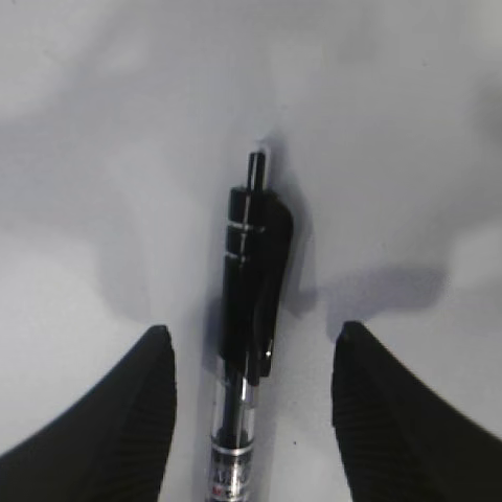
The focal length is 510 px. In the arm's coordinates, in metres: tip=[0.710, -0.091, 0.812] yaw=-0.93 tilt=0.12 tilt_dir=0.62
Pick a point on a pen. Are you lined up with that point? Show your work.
Pen: at (259, 229)
Going straight down, the gripper lands at: (251, 333)
Error right in the picture ≈ 0.003 m
Error up in the picture ≈ 0.025 m
Picture right, in the arm's axes = (cos(yaw), sin(yaw)) = (cos(-0.93), sin(-0.93)) = (0.598, -0.802)
Picture up, in the arm's axes = (-sin(yaw), cos(yaw)) = (0.802, 0.598)
Move = error right × picture right + error up × picture up = 0.003 × (0.598, -0.802) + 0.025 × (0.802, 0.598) = (0.022, 0.013) m
Goal = tip + move = (0.710, -0.091) + (0.022, 0.013) = (0.732, -0.078) m
Distance to move = √(0.022² + 0.013²) = 0.026 m
Lined up (within 0.02 m)? 0.026 ≥ 0.02, so no
